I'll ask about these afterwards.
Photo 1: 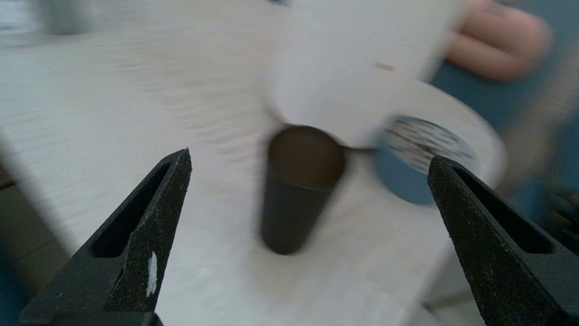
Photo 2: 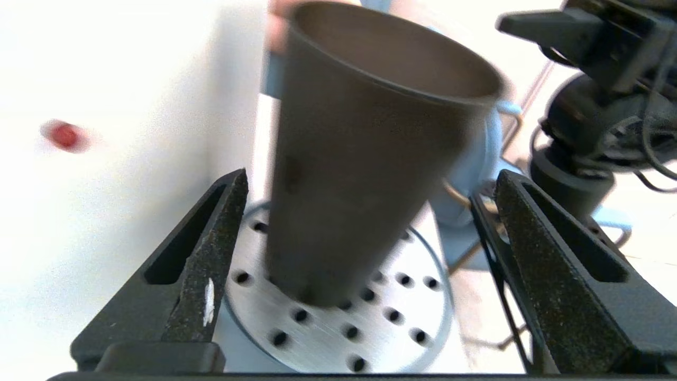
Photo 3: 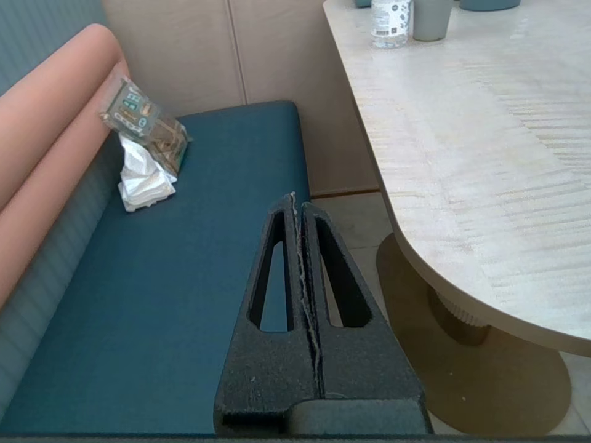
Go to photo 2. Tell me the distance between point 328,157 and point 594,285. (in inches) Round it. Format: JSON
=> {"estimate_in": 3}
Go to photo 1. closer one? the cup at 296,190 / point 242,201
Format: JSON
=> {"estimate": "cup at 296,190"}
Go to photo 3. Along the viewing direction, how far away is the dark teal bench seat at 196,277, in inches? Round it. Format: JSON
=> {"estimate_in": 33}
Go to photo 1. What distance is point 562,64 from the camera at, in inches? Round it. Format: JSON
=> {"estimate_in": 41}
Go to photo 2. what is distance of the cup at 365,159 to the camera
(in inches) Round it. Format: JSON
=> {"estimate_in": 5}
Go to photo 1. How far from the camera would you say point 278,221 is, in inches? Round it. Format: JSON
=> {"estimate_in": 12}
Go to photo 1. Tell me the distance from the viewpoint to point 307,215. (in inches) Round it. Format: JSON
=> {"estimate_in": 11}
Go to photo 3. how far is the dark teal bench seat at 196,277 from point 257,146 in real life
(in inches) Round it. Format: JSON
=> {"estimate_in": 22}
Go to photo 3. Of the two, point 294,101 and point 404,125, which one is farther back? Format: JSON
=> {"estimate": "point 294,101"}
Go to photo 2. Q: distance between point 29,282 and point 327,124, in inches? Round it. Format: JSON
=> {"estimate_in": 4}
